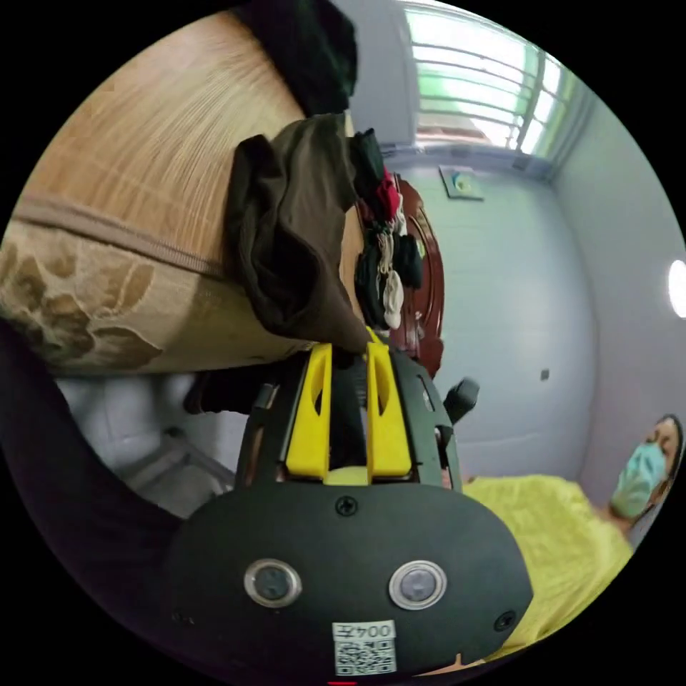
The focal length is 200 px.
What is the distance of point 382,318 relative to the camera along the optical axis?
1.16m

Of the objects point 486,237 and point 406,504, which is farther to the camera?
point 486,237

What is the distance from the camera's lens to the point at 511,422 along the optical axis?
5.100ft

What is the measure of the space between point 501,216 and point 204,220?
9.294 feet

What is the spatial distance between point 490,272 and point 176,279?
2.37 meters

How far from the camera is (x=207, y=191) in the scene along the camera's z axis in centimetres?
13.0

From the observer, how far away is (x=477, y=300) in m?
1.71

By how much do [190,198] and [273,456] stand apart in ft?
0.69

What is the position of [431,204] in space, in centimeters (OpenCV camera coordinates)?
(99.6, -166.7, 182.8)

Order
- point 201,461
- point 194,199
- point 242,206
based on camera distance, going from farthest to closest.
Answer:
point 201,461 > point 242,206 > point 194,199

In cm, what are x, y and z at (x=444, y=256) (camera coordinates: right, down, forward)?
(102.3, -96.0, 179.3)

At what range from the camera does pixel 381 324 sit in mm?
1286

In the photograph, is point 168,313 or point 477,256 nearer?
point 168,313

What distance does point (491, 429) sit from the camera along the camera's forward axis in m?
1.62

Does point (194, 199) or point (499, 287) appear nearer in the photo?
point (194, 199)

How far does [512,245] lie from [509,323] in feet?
2.99

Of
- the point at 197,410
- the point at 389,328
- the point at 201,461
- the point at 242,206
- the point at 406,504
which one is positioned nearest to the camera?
the point at 406,504

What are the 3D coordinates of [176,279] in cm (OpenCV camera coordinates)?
(-13.5, -5.6, 12.2)

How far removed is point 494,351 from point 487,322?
28.5 centimetres

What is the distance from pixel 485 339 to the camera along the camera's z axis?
168.0 centimetres

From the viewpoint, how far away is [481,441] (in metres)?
1.64

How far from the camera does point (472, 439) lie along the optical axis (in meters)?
1.67

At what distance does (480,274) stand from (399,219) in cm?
109.4
